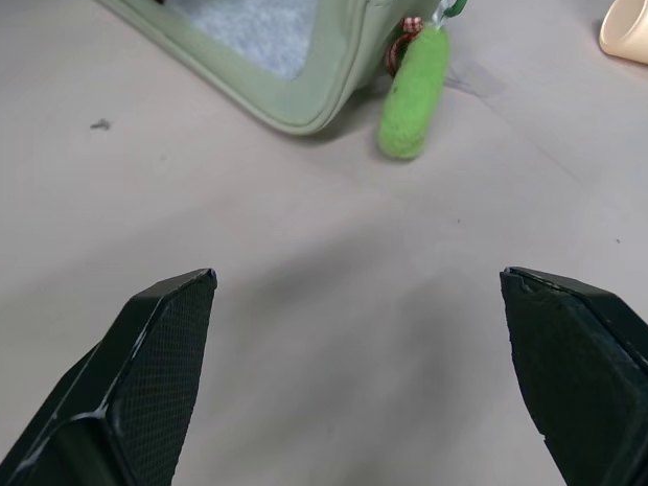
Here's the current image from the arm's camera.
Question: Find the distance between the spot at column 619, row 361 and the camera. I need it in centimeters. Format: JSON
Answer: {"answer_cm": 6}

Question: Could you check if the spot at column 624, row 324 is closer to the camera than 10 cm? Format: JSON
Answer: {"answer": true}

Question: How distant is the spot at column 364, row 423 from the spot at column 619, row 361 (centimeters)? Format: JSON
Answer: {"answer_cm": 8}

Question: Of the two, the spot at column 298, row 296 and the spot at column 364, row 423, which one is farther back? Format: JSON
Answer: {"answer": "spot at column 298, row 296"}

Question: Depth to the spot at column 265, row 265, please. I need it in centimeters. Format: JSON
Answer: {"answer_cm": 16}

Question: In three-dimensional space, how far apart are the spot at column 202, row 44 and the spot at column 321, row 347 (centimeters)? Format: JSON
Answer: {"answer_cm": 17}

